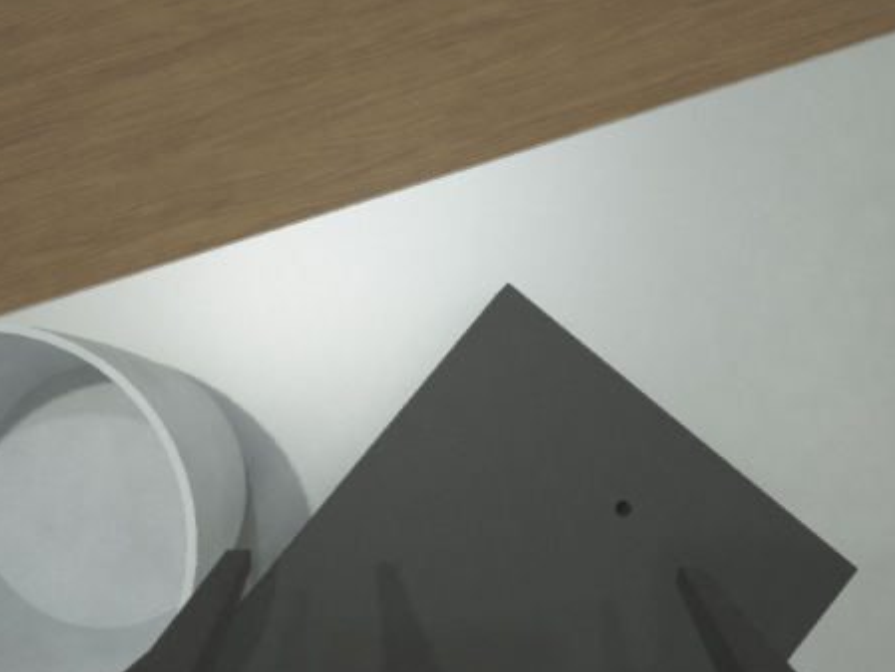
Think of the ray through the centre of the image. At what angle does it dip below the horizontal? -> around 86°
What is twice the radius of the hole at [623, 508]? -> around 0.6 cm
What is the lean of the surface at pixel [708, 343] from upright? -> around 90°
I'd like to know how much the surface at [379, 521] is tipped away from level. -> around 0°
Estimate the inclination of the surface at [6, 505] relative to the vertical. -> around 90°
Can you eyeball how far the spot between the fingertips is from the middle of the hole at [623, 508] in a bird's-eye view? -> around 6.3 cm
